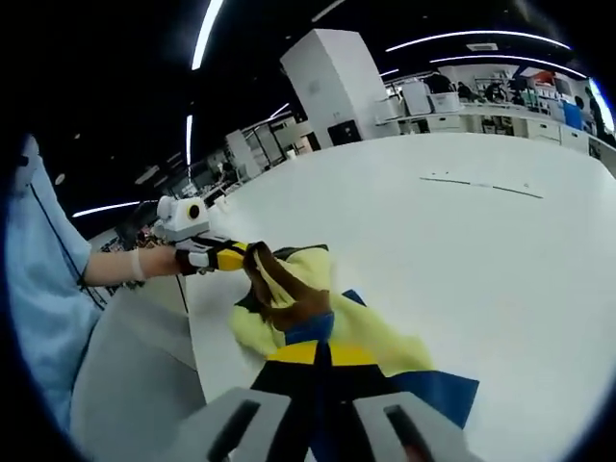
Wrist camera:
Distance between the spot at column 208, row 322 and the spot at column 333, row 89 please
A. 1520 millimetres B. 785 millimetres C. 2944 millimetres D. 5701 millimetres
C.
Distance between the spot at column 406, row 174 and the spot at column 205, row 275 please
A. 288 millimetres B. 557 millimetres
B.
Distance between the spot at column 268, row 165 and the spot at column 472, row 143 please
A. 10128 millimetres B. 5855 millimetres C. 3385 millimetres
B.
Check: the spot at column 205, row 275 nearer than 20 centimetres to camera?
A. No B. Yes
A.
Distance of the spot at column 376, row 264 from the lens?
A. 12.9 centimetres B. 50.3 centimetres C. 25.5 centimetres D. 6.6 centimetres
C.
